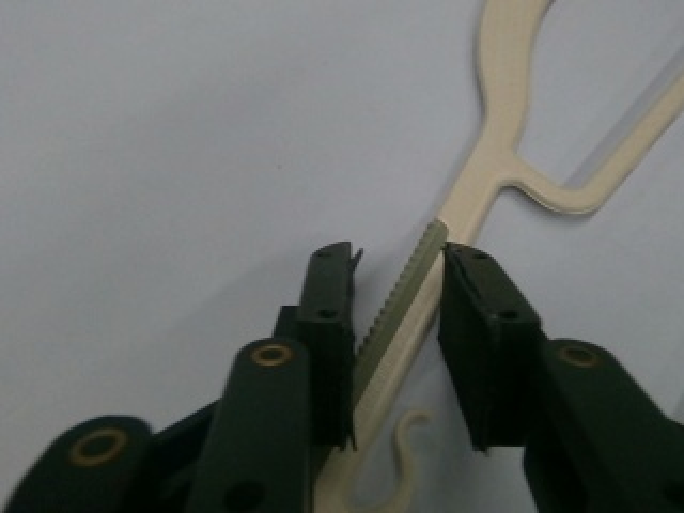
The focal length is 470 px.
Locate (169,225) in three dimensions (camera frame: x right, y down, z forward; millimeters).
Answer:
(-45, -8, 121)

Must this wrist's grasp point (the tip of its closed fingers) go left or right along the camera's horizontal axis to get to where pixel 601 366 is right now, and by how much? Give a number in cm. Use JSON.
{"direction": "right", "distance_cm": 2.5}

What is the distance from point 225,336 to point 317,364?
0.141ft

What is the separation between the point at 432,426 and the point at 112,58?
0.458 ft

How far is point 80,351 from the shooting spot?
0.357 feet

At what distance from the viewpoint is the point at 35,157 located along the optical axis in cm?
12.9

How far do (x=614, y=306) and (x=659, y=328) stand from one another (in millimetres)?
11

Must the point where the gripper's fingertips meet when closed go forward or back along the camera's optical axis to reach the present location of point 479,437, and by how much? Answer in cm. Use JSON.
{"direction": "back", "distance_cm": 3.8}

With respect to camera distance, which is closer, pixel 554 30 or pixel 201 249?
pixel 201 249

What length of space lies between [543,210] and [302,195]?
2.53 inches

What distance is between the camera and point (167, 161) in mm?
128

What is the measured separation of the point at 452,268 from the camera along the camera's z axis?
0.088m

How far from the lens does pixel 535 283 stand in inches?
4.50

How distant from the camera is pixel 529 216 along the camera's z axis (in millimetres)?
121

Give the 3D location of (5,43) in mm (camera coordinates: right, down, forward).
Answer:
(-105, -66, 145)

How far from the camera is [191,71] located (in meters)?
0.141

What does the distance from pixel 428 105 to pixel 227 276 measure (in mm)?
75

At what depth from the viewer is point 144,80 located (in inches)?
5.49

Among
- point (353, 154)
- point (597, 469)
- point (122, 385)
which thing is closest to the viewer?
point (597, 469)

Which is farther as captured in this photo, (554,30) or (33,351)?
(554,30)

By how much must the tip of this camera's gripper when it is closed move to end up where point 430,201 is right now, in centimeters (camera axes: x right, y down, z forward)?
(1.2, -2.2, 1.0)

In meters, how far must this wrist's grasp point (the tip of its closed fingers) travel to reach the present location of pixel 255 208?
0.041

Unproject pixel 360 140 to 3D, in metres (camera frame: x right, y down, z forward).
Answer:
(0.005, -0.033, 0.131)

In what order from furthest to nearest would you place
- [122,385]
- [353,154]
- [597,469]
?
[353,154]
[122,385]
[597,469]

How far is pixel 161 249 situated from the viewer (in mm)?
119

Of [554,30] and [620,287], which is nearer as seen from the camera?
[620,287]

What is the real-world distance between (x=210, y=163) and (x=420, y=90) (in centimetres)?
6.5
